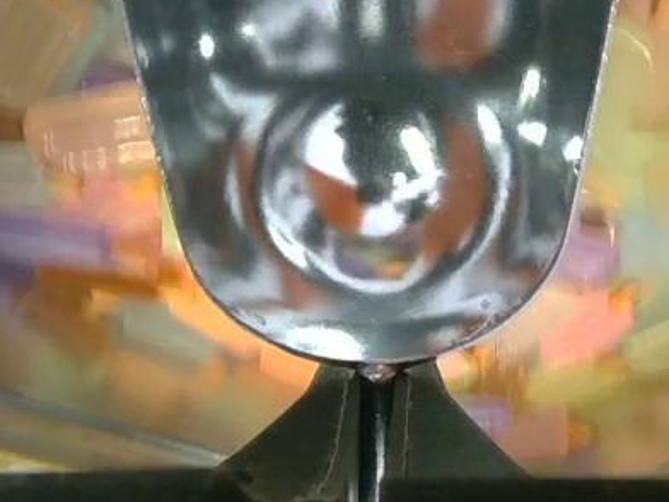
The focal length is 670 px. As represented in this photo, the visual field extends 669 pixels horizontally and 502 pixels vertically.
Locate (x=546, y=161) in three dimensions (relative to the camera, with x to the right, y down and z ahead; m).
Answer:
(0.035, -0.015, 0.108)

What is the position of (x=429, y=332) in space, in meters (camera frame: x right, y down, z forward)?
(0.016, 0.013, 0.109)

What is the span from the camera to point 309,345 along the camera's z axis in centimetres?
10.9

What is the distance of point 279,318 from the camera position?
0.362 ft

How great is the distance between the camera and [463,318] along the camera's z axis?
110 mm

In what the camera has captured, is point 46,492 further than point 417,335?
No

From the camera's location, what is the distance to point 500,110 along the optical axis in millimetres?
108

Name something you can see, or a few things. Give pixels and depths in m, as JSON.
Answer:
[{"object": "shiny metal scoop", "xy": [366, 110], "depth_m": 0.105}]

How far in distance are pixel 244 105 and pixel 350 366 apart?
0.045 metres

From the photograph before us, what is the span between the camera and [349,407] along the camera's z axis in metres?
0.101

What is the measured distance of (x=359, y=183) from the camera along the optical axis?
0.353 ft

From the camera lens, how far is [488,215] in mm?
111

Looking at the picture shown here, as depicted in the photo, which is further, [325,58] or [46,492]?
[325,58]

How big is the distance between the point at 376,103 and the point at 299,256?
27mm

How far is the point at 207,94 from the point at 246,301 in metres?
0.033

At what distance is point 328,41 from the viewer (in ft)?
0.337

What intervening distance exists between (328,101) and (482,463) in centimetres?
5.9
